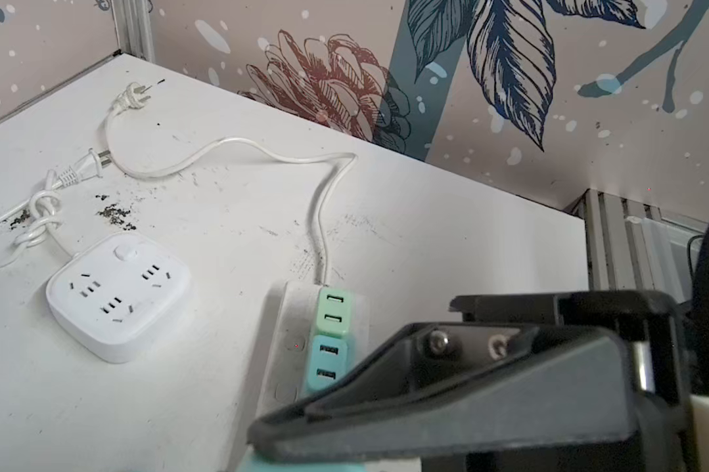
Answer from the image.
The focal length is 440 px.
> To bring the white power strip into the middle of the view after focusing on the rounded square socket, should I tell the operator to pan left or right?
Right
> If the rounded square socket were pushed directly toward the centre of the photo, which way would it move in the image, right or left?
Right
